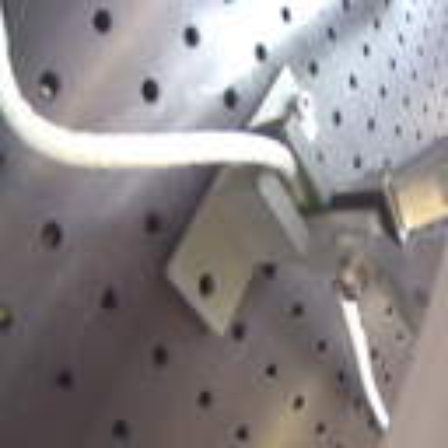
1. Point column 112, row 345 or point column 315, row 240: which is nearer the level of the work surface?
point column 112, row 345
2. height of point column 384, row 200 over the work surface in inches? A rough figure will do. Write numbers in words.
two inches
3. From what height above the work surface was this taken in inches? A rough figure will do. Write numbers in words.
five inches
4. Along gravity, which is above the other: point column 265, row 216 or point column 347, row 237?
point column 347, row 237
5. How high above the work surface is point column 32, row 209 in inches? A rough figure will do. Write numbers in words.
zero inches
